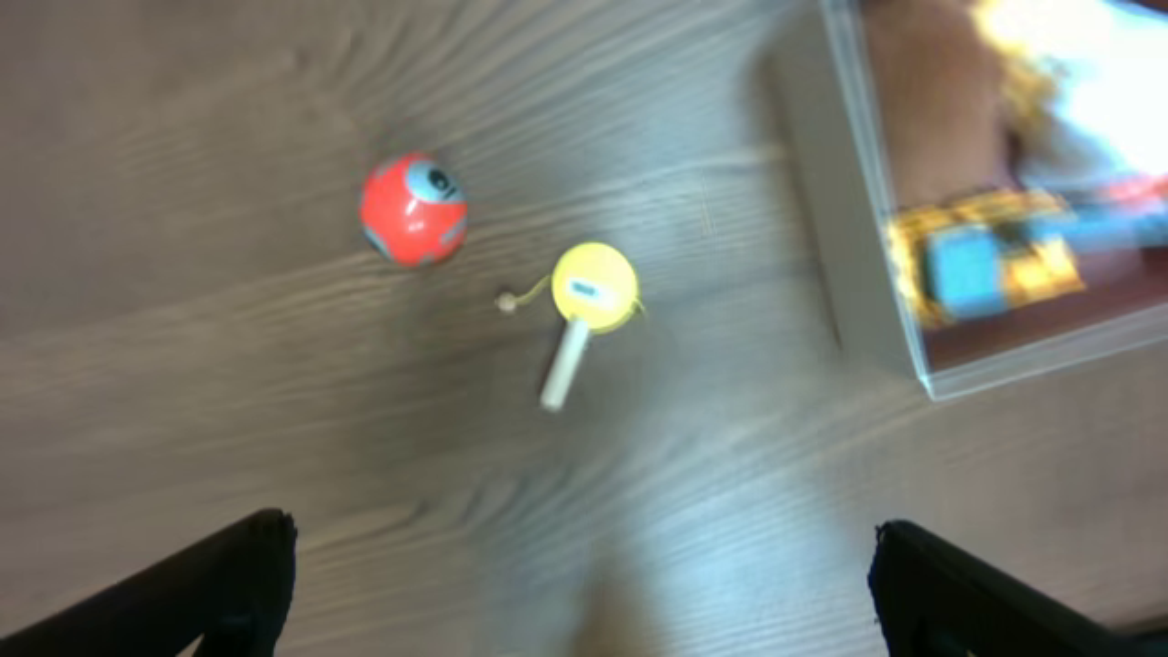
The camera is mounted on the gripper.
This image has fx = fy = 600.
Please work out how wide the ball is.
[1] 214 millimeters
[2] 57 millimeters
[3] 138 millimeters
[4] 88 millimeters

2

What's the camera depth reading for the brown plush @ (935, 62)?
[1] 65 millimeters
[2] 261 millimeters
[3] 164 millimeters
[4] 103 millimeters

2

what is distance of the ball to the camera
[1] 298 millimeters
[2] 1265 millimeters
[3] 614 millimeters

1

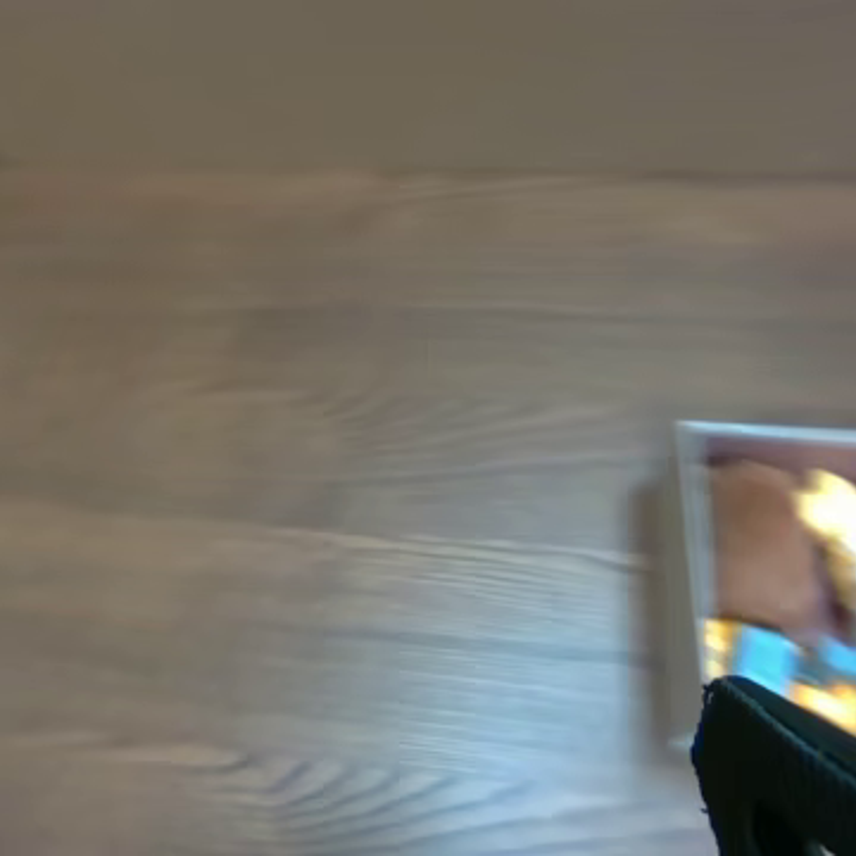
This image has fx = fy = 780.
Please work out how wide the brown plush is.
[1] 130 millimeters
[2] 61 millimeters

2

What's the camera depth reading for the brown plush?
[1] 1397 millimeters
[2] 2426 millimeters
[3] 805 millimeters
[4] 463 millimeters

4

